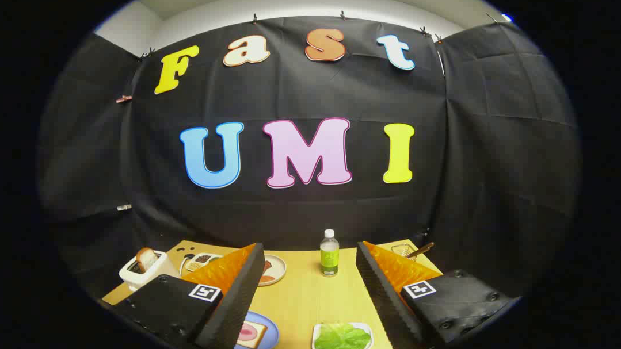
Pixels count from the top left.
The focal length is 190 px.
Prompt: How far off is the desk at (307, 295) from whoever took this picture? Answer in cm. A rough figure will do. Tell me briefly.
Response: Its depth is about 48 cm.

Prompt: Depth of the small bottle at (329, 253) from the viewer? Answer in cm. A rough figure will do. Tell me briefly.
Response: 54 cm, roughly.

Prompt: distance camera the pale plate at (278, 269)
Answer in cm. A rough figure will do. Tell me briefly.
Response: Depth: 62 cm.

